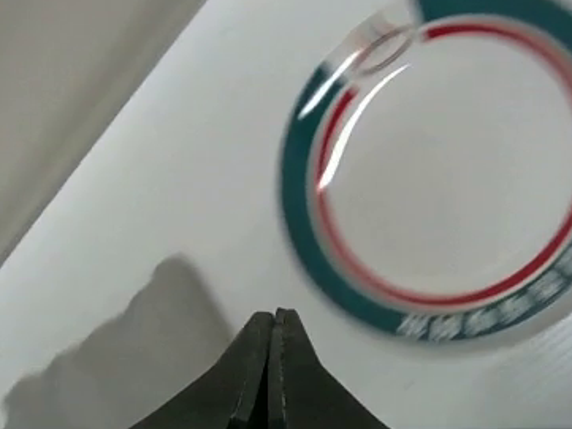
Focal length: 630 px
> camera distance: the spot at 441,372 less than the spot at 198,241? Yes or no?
Yes.
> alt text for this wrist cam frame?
A dark gripper tip points toward a shiny item with a teal and red border on a white surface.
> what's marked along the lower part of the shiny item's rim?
a row of blurry white characters
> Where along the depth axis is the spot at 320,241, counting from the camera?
38.2 centimetres.
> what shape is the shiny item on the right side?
It's round, like a disc, and partly cut off by the frame.
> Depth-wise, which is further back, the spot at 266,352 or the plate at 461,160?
The plate at 461,160.
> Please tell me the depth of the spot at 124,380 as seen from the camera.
42.2 centimetres.
